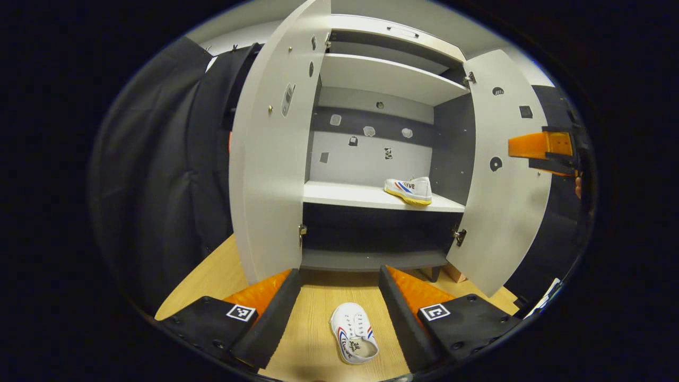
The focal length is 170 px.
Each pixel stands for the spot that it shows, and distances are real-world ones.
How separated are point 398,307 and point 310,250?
16.86 inches

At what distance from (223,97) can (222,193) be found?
0.635 m

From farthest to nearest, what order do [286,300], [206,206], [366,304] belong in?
1. [206,206]
2. [366,304]
3. [286,300]

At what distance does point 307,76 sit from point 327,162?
0.432 metres

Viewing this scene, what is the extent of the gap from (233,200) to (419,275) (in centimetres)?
63.6

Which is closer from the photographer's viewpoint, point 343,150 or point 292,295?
point 292,295

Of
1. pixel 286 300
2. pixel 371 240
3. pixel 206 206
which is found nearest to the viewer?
pixel 286 300

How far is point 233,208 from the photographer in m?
0.121

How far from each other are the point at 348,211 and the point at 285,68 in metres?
0.574

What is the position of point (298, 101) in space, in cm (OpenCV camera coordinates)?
(-6.4, -16.2, 22.5)

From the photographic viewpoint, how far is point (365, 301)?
1.359 feet

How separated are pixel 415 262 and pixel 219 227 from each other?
104.1 cm

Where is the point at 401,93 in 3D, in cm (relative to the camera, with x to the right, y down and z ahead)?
(25.1, -45.4, 54.4)

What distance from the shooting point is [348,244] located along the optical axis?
0.524 m

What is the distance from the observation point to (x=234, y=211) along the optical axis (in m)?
0.122

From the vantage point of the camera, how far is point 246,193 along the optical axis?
0.408 ft

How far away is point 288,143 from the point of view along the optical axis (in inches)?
8.80

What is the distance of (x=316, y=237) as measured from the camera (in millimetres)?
552

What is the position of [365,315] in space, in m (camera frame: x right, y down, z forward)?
(0.067, 0.361, 0.323)

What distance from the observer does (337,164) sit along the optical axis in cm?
65.8

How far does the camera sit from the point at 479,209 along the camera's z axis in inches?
13.47

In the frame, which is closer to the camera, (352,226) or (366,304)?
(366,304)
